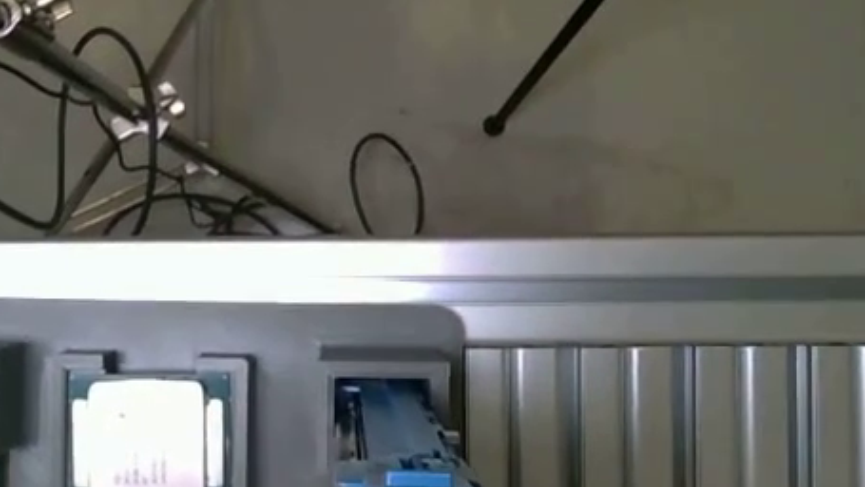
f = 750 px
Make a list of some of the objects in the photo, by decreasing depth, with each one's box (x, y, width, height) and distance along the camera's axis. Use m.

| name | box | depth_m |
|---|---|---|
| black cable | [171, 177, 110, 59] | 1.033 |
| black cable | [103, 190, 178, 46] | 1.027 |

